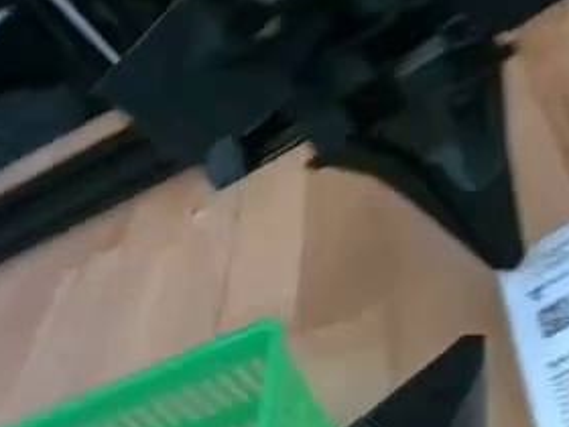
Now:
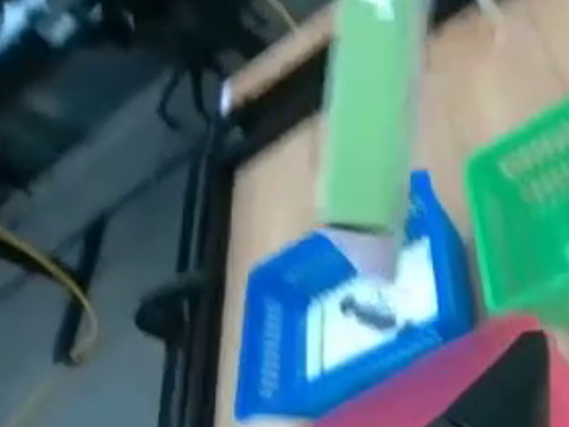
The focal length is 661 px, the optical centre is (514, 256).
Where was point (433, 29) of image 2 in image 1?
[153, 187]
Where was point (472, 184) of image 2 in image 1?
out of view
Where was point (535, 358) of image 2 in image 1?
on the gripper
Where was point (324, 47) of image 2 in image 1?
[40, 183]
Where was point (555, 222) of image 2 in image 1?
out of view
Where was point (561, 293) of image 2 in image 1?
out of view
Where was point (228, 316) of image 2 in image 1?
out of view
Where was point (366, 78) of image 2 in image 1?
out of view
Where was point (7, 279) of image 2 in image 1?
out of view
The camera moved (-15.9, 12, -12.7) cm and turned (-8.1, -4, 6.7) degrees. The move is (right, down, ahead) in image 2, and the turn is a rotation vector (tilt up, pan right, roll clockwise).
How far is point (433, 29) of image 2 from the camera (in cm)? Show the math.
In image 1: (153, 187)
Lens distortion: small
Corrected for the turn = (153, 187) rotated by (8.1, 4, -6.7) degrees = (193, 135)
Parallax in x = 193 - 433 = -240 px
Pixels from centre = 193 - 514 = -321 px
Depth = (focal length * move right - pixels from centre * move ahead) / parallax = (661 * (-15.9) - (-321) * (-12.7)) / (-240) = (-10509.9 - 4076.7) / (-240) = -14586.6 / (-240) = 60.8 cm
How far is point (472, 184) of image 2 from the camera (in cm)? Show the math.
In image 1: out of view, so can't triangulate
Estimated depth: about 37.5 cm
